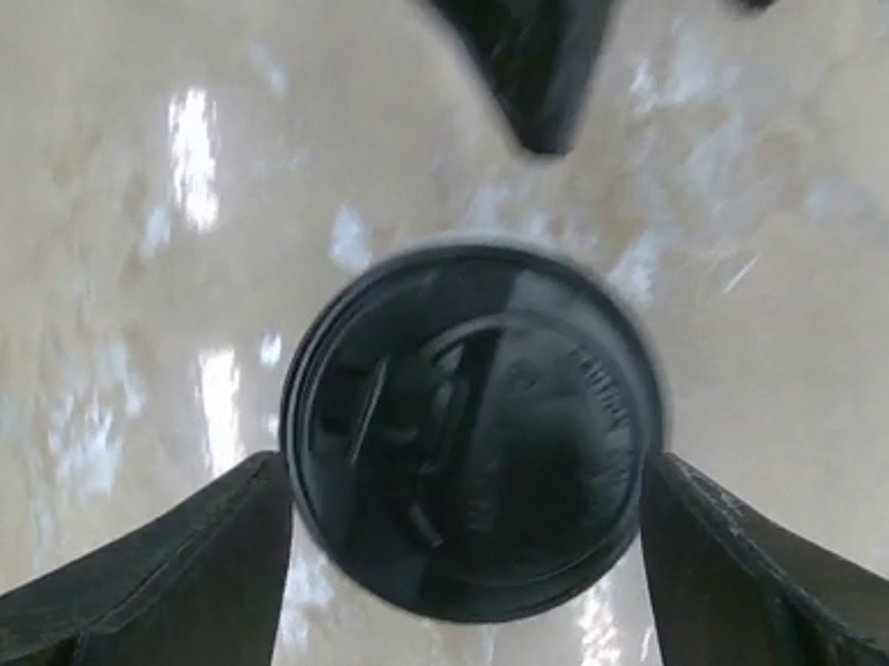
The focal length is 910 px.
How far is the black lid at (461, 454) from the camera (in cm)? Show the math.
True span ≈ 8.4 cm
Endpoints: (415, 612), (522, 248)
Span in the image = √((522 − 415)² + (612 − 248)²) = 379 px
Depth = focal length × true span ÷ span in the image = 910 × 8.4 ÷ 379 = 20.2 cm
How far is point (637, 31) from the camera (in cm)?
32.8
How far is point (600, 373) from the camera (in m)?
0.201
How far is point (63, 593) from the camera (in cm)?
8.7
